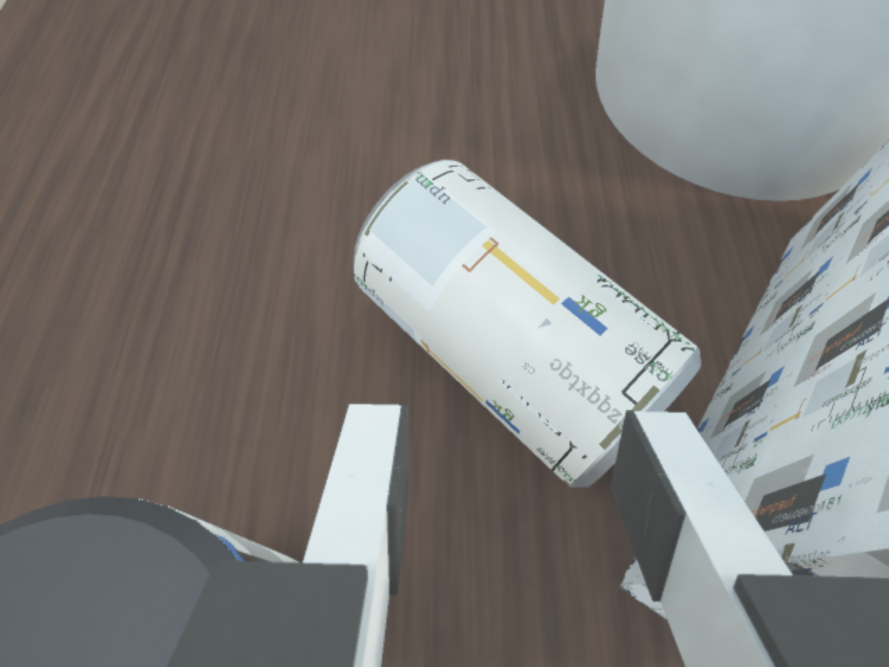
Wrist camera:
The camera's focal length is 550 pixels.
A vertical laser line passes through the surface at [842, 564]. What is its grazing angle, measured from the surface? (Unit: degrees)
approx. 0°

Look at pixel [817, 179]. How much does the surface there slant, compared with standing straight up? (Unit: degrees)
approx. 9°

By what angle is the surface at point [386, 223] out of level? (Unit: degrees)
approx. 35°

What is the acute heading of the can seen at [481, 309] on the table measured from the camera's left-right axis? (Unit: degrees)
approx. 45°

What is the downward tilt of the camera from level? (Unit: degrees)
approx. 63°

